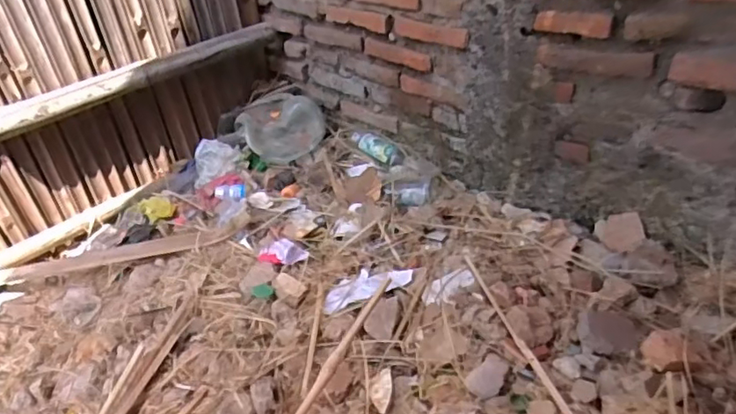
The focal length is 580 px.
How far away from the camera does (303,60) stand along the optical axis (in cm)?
167.9

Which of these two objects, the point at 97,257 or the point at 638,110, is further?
the point at 97,257

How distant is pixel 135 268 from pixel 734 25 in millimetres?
1248

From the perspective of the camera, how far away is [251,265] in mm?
1266

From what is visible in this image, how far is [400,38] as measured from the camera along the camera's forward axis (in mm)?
1365

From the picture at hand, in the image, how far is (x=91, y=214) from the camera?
1424 mm

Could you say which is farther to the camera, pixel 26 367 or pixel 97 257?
pixel 97 257

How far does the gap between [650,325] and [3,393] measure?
118.0cm

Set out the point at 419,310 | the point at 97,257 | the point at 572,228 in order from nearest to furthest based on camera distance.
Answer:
the point at 419,310 < the point at 572,228 < the point at 97,257

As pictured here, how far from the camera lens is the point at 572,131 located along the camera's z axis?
117.1 cm

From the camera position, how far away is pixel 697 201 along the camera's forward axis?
107.4 cm

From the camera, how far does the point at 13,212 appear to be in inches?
52.00

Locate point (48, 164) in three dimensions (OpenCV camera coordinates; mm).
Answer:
(-751, -99, 1349)

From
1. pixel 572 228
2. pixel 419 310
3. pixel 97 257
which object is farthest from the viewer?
pixel 97 257

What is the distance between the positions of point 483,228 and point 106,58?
3.194ft

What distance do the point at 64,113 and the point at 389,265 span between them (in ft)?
2.645

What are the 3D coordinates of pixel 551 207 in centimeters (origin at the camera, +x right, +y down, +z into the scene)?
(41.0, 0.2, 128.8)

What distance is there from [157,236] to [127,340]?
335mm

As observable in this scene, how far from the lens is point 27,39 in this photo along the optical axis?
1246 mm

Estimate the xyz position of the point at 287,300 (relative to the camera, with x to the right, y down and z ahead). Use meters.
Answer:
(-0.161, 0.185, 1.143)

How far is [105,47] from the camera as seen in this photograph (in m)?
1.368

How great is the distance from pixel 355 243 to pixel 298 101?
557 millimetres

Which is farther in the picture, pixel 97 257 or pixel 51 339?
pixel 97 257
